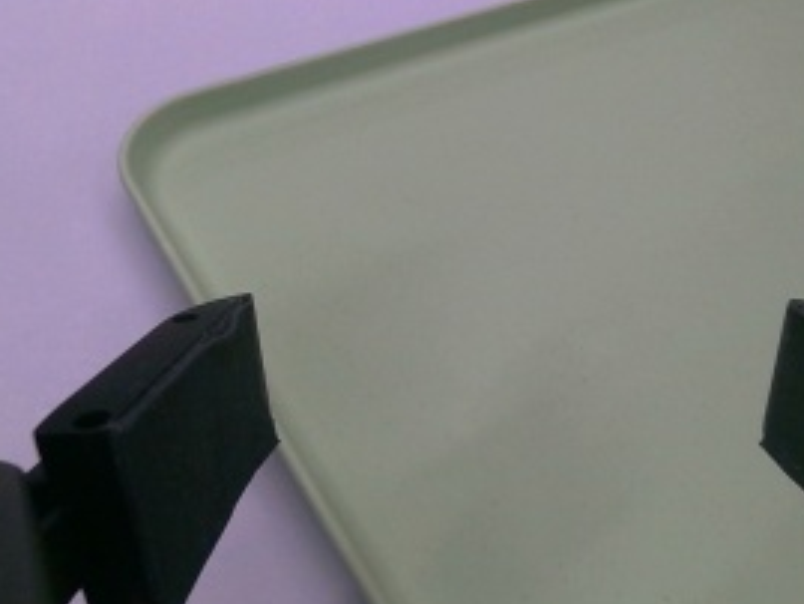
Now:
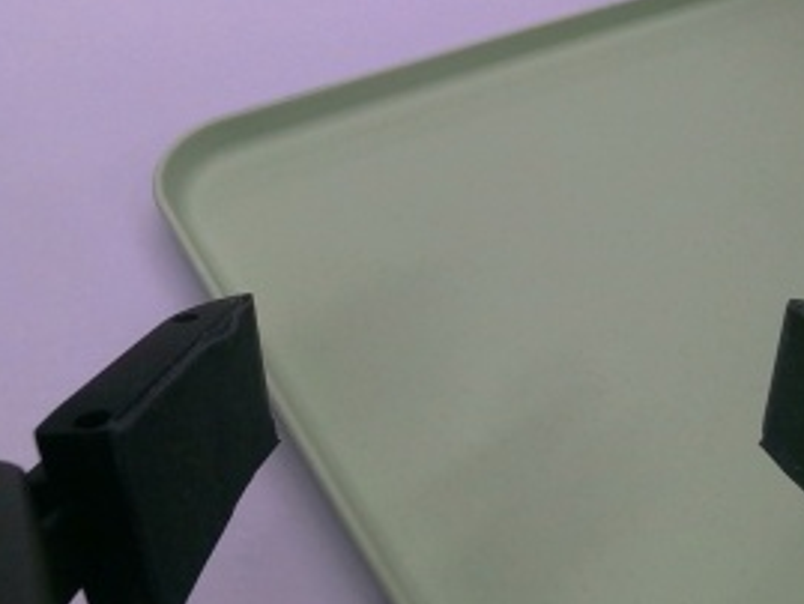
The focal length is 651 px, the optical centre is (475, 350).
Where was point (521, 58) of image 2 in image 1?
[505, 34]
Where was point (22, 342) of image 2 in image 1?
out of view
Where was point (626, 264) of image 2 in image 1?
[611, 247]
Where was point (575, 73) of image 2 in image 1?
[561, 50]
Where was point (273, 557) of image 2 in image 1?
[243, 550]
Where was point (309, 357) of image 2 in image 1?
[282, 342]
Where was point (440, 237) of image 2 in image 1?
[420, 218]
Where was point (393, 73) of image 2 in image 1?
[372, 48]
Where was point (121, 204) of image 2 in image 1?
[86, 183]
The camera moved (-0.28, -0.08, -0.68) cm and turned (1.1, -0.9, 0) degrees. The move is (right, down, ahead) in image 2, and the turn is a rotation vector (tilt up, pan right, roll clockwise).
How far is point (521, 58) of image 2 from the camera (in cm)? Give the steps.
In image 1: (505, 34)
Lens distortion: small
Without the rotation = (505, 34) rotated by (-1.1, 0.9, 0) degrees = (515, 49)
Disparity in y = 49 - 58 = -9 px, too small to triangulate
Depth by eye ~ 29.5 cm
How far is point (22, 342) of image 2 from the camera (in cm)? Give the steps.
In image 1: out of view, so can't triangulate
Depth by eye ~ 19.1 cm
